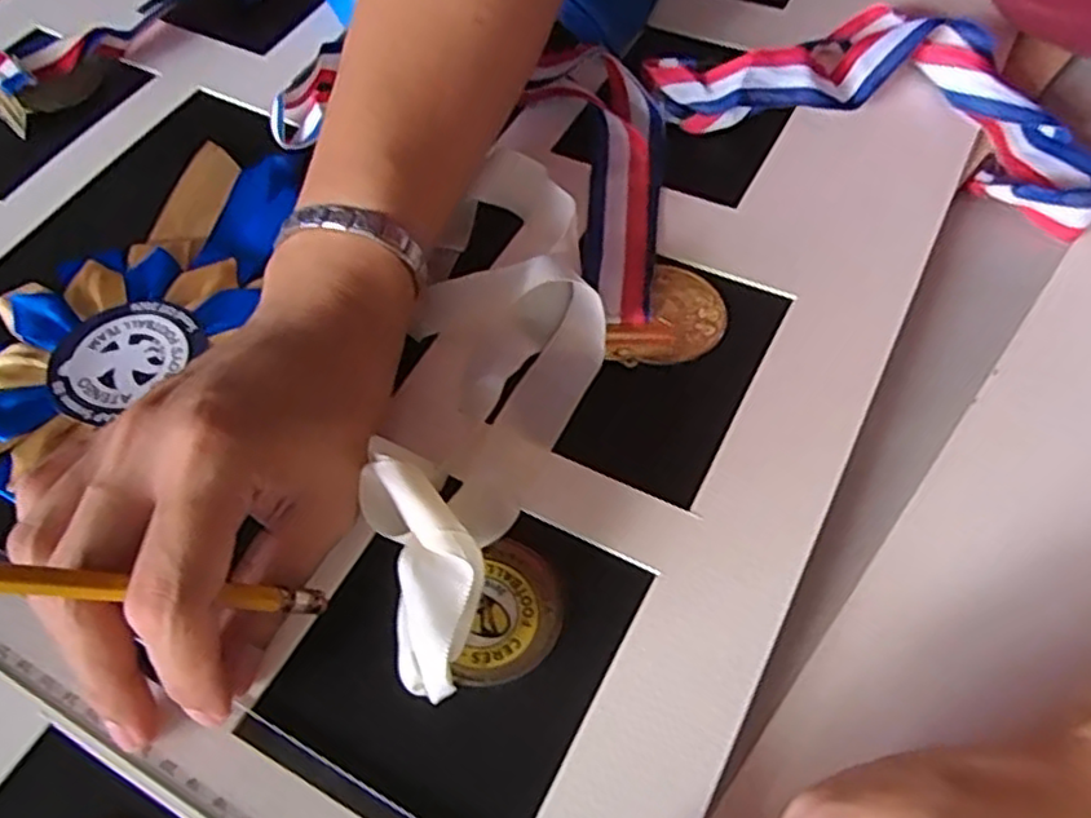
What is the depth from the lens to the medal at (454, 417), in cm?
27.6
